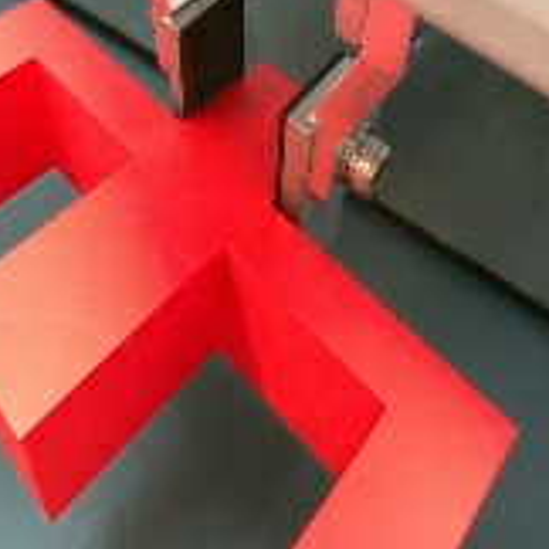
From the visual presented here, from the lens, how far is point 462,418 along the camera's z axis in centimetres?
10.9

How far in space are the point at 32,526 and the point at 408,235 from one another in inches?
7.59

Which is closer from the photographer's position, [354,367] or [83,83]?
[354,367]

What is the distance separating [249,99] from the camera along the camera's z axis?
154 millimetres

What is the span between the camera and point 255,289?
0.123 m

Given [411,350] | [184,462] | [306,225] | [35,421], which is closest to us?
[35,421]

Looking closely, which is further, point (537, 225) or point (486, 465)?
point (537, 225)

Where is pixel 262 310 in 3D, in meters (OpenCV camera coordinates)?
(-0.003, 0.006, 0.124)

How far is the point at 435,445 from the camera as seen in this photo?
4.10 inches

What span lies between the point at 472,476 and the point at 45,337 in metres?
0.086

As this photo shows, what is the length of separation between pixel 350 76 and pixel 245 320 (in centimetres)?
4.9

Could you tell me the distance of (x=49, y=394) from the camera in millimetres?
98

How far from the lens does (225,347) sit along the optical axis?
14.2 cm

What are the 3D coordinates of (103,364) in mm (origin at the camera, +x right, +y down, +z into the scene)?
(-35, 14, 104)

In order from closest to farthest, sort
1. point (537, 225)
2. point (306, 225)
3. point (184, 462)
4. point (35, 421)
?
point (35, 421) → point (306, 225) → point (184, 462) → point (537, 225)

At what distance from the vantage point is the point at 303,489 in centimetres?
19.5

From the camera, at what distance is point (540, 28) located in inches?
2.62

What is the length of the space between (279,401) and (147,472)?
0.256 ft

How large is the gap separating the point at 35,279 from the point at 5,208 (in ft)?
0.494

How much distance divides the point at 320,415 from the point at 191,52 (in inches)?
2.99

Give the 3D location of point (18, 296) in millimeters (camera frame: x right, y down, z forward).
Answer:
(-55, 3, 108)

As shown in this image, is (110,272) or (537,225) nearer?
(110,272)

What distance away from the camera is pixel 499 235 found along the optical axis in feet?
0.817
